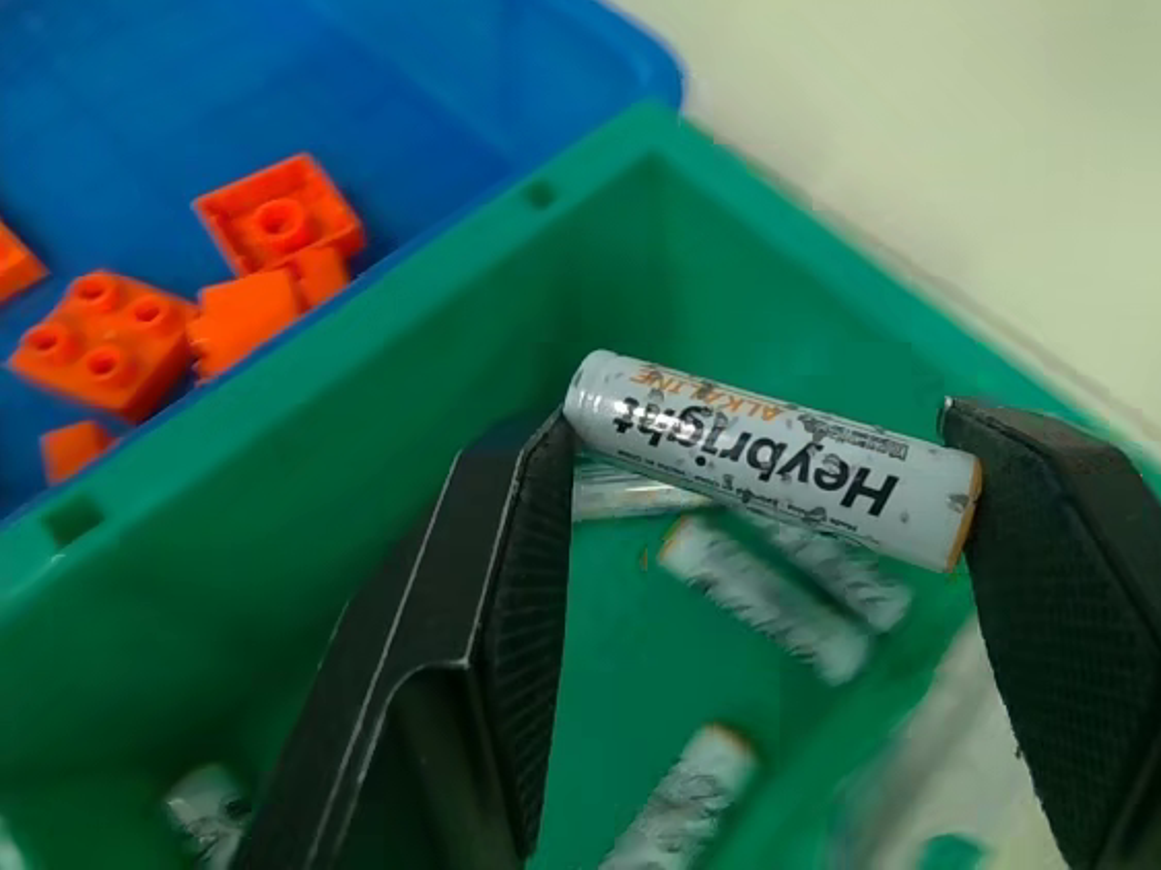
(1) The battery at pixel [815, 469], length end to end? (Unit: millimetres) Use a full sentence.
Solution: Measured end to end, the battery at pixel [815, 469] is approximately 47 millimetres.
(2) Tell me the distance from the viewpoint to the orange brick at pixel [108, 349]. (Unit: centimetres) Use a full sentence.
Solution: The orange brick at pixel [108, 349] appears at a camera distance of 18.5 centimetres.
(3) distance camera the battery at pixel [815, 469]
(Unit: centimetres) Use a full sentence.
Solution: In this image, the depth of the battery at pixel [815, 469] is roughly 9.0 centimetres.
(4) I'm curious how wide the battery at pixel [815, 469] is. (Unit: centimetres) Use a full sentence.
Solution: The real-world width of the battery at pixel [815, 469] is close to 1.3 centimetres.
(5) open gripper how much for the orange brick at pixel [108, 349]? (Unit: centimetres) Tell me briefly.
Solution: The orange brick at pixel [108, 349] measures 3.3 centimetres across.
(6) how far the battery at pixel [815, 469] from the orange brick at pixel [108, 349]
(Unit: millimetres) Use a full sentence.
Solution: Taking depth into account, the battery at pixel [815, 469] and the orange brick at pixel [108, 349] are 172 millimetres apart.
